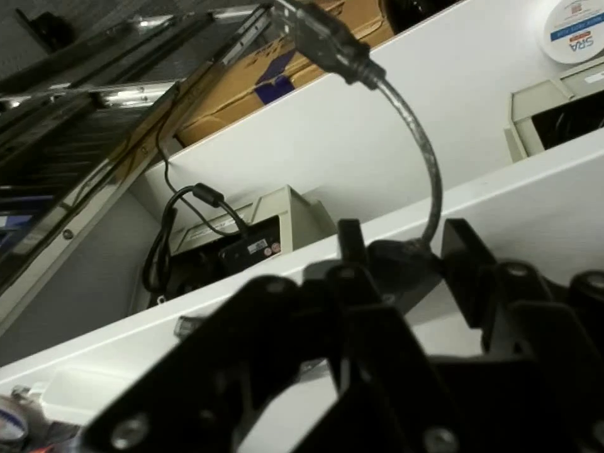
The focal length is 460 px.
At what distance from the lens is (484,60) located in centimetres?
48.0

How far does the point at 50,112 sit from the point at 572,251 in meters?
0.76

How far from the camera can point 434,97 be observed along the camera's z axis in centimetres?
51.2

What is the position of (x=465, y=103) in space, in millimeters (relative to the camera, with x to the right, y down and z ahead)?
(185, -139, 508)

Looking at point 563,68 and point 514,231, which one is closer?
point 514,231

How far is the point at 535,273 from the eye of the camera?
0.408 feet

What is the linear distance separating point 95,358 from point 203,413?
0.819ft

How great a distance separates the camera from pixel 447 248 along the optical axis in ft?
0.54

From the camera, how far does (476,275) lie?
5.15 inches

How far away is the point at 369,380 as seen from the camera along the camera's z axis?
8.1 cm

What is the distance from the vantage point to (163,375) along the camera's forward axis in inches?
3.54

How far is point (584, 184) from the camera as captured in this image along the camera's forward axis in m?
0.20

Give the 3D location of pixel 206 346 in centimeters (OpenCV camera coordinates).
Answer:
(-2.0, 2.5, 9.8)

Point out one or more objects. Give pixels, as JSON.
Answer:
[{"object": "charging cable", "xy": [426, 146]}]

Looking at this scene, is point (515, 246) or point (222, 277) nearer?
point (515, 246)

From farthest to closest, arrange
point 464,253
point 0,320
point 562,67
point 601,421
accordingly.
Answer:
point 562,67 > point 0,320 > point 464,253 > point 601,421

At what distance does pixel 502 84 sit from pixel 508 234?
1.097ft

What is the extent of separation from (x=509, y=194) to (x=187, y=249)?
0.40 metres
